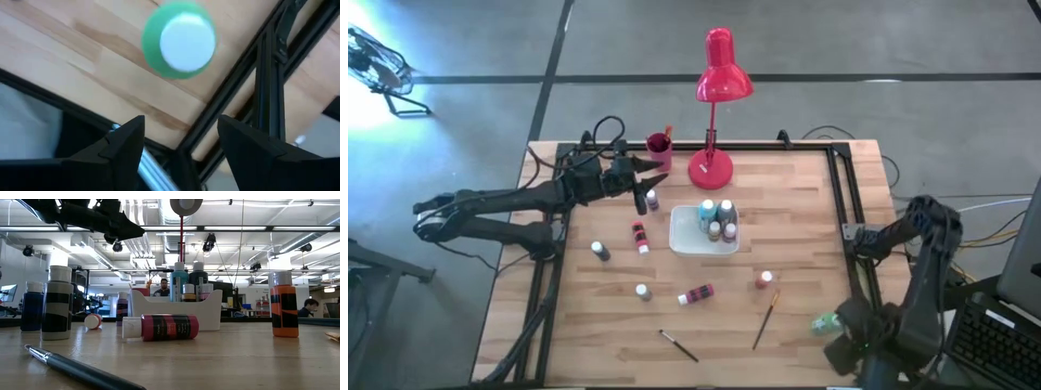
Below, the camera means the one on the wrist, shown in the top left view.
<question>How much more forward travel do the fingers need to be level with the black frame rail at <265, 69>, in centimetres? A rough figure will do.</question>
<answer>about 9cm</answer>
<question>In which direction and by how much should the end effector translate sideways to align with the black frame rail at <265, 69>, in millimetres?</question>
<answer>right 96mm</answer>
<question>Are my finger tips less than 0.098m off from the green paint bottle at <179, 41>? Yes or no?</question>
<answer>yes</answer>
